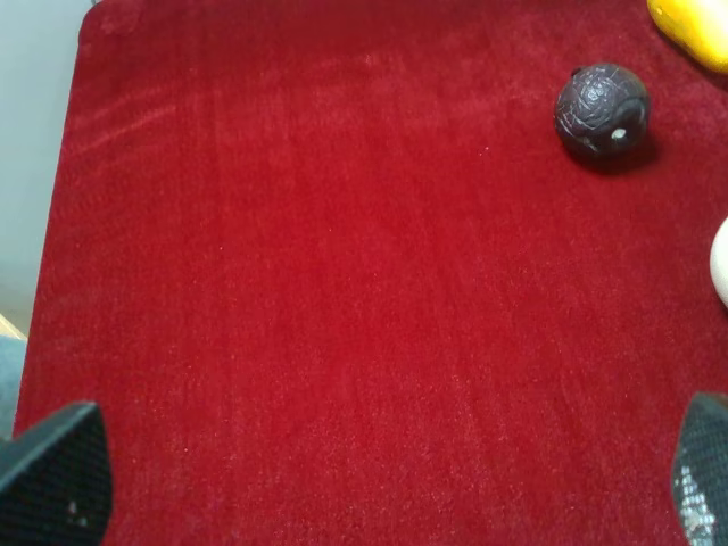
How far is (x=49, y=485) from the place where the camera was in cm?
9.3

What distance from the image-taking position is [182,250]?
46.9cm

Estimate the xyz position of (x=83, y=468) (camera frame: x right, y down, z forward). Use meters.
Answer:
(-0.041, 0.029, 0.102)

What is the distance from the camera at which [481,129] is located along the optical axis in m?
0.51

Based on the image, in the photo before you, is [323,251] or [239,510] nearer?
[239,510]

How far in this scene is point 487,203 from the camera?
0.47 metres

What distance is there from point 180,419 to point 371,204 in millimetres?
188

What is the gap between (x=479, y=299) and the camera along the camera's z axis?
0.43 m

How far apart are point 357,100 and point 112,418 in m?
0.29

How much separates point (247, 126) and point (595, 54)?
0.27m

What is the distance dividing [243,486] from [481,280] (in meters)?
0.19

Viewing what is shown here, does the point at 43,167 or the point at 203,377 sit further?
the point at 43,167

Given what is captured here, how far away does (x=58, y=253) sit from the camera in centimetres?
47.7

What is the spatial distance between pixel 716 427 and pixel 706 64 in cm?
47.9

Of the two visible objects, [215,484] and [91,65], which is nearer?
[215,484]

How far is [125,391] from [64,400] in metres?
0.04

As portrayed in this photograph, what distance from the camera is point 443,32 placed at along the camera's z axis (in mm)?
570

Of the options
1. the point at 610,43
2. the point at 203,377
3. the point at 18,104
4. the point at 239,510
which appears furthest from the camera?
the point at 18,104

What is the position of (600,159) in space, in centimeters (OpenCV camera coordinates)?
(16.4, -7.6, 48.2)

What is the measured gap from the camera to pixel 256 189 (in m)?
0.49

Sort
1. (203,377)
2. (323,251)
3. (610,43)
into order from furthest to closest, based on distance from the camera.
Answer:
1. (610,43)
2. (323,251)
3. (203,377)

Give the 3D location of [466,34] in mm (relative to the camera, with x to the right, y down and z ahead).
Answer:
(85, -191, 567)

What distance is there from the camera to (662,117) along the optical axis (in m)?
0.50
